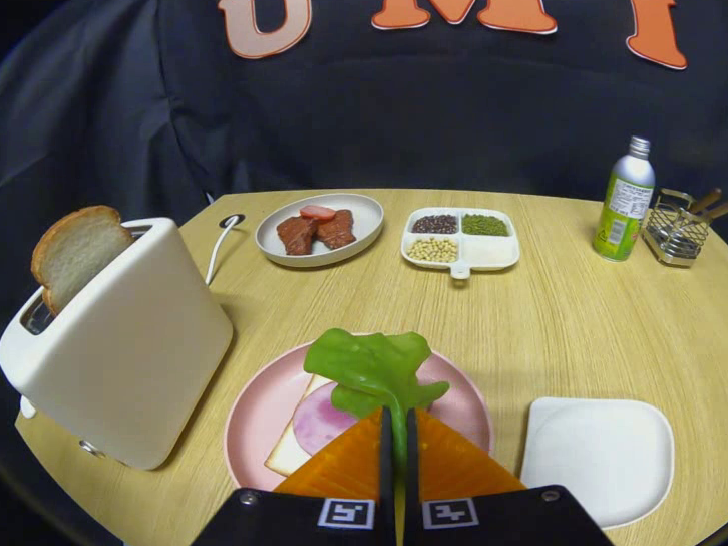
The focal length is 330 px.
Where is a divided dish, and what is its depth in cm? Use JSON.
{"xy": [460, 238], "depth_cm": 43.1}
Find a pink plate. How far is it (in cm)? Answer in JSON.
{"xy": [249, 422], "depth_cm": 21.1}
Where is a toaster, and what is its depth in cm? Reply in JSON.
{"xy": [125, 347], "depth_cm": 16.8}
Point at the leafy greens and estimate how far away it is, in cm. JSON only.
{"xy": [374, 367], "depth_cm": 15.9}
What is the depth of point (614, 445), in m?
0.185
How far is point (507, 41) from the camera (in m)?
0.440
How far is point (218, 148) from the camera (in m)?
0.802
